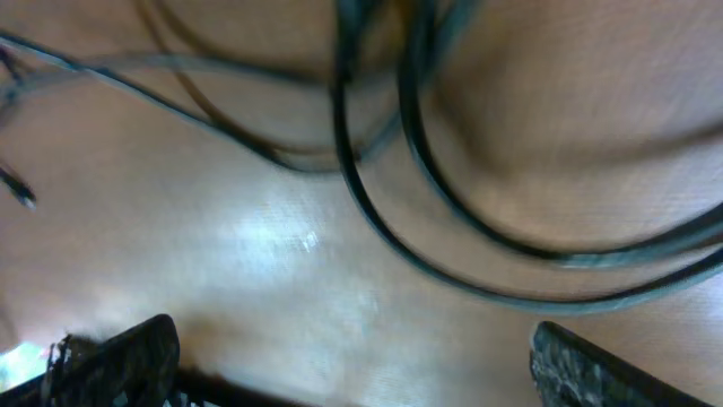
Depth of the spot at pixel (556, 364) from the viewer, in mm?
84 millimeters

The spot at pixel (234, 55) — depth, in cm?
18.8 centimeters

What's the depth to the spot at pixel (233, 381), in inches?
12.8 inches

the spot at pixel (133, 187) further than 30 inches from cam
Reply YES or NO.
NO

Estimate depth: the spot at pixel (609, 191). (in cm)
12.8 centimeters

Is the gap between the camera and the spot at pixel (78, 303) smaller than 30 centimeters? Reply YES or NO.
NO

